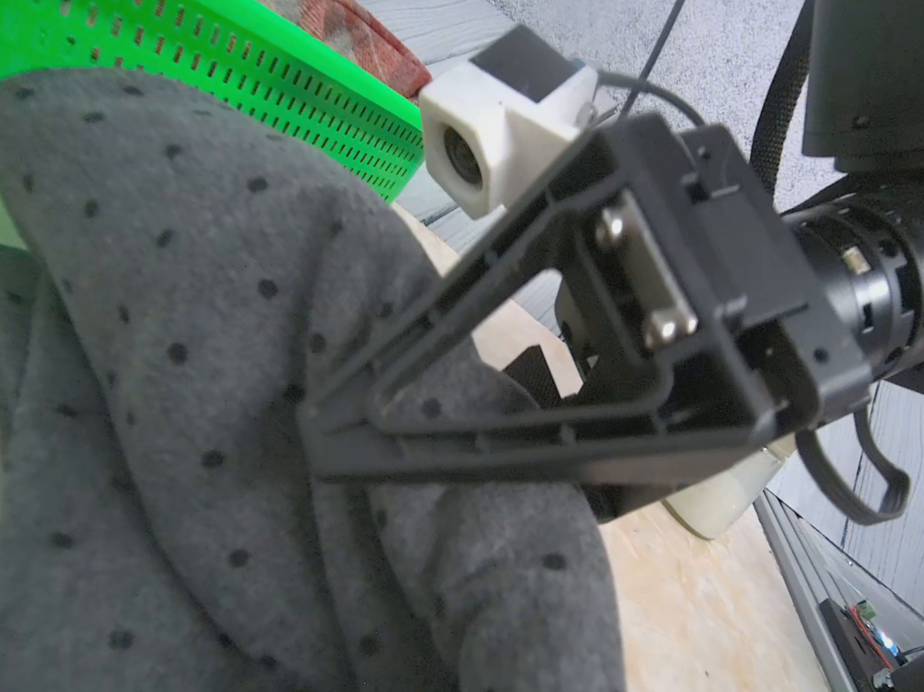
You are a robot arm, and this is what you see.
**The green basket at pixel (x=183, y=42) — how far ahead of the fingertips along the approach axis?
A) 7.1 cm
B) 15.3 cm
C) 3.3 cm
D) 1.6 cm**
B

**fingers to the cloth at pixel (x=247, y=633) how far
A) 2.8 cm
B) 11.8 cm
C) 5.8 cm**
C

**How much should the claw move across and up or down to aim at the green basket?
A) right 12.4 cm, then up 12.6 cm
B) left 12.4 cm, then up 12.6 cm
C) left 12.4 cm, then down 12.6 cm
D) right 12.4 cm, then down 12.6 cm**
B

